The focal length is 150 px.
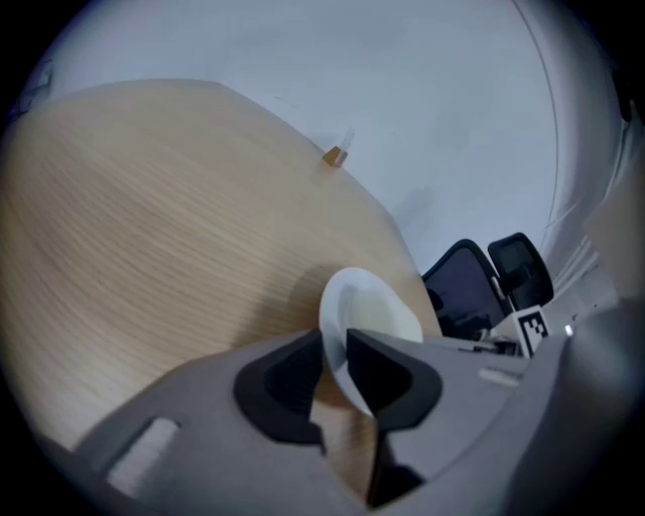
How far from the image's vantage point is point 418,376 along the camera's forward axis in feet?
0.15

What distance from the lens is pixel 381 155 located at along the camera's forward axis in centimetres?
46.3

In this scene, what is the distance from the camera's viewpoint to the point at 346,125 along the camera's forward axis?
397 mm

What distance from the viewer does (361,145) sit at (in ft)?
1.45

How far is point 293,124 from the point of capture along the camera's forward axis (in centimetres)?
39.2

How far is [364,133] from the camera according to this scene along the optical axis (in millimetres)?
413

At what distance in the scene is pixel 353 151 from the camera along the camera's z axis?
45.8 centimetres

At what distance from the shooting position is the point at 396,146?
17.14 inches
